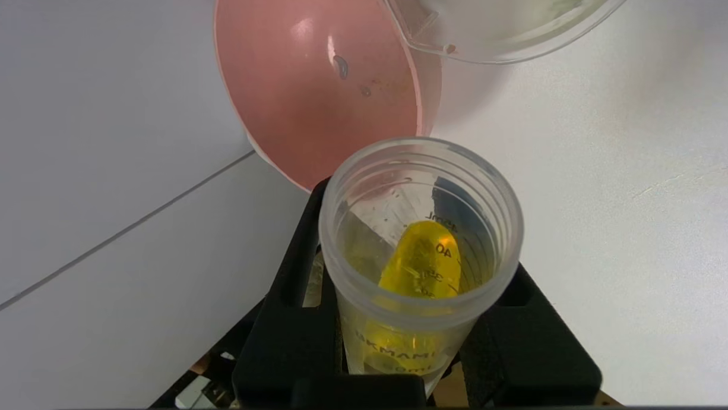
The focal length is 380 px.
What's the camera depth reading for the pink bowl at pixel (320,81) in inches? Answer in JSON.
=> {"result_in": 11.0}
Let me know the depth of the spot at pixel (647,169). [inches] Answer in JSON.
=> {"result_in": 8.1}
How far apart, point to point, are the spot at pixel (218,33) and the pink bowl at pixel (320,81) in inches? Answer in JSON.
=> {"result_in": 3.0}
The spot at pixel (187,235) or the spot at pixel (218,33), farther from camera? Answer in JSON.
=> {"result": "spot at pixel (187,235)"}
